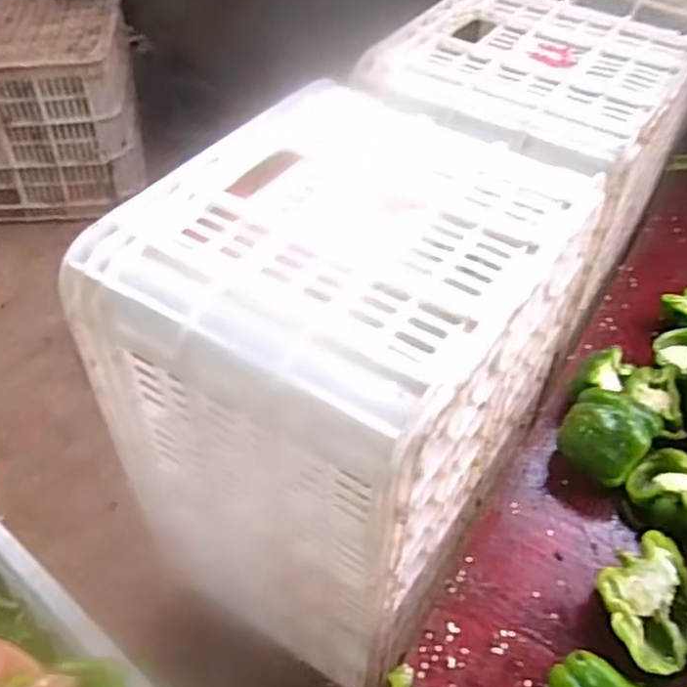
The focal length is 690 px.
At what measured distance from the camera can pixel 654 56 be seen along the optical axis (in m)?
0.731

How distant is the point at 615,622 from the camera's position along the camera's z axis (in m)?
0.509

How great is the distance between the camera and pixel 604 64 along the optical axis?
724 millimetres

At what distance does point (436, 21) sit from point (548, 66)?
5.62 inches

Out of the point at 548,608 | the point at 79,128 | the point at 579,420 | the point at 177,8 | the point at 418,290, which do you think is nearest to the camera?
the point at 418,290

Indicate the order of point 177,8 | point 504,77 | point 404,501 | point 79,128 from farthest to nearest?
point 177,8 > point 79,128 > point 504,77 > point 404,501

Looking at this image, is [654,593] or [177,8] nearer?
[654,593]

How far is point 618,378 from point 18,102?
1109 millimetres

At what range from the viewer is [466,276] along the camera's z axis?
489mm

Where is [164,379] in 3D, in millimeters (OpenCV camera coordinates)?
(-135, 28, 521)

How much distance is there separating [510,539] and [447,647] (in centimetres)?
11.1

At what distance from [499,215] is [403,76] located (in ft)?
0.782

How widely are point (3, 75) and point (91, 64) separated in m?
0.148

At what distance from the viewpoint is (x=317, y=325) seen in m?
0.451

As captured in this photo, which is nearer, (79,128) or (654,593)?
(654,593)

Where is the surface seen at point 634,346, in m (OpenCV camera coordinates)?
(0.308, 0.004, 0.735)

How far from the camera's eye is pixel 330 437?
0.426 m

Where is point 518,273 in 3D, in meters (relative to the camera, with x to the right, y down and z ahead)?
(0.123, -0.049, 0.488)

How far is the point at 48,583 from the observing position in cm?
56.0

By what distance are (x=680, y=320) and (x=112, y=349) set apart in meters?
0.581

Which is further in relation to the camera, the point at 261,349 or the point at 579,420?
the point at 579,420

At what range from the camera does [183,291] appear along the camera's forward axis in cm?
47.5

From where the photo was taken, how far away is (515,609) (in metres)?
0.550
